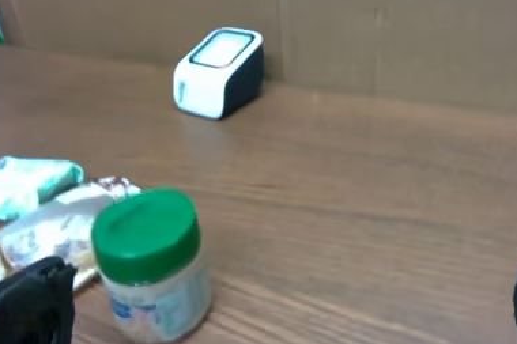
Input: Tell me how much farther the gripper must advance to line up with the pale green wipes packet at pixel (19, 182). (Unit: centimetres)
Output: 28.5 centimetres.
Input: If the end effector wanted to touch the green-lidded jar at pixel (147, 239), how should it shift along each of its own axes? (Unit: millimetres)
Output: Left 96 millimetres, down 105 millimetres, forward 139 millimetres.
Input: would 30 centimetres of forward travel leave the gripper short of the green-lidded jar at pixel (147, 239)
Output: No.
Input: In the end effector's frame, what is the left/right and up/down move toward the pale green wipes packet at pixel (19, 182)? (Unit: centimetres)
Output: Left 27.6 centimetres, down 15.8 centimetres.
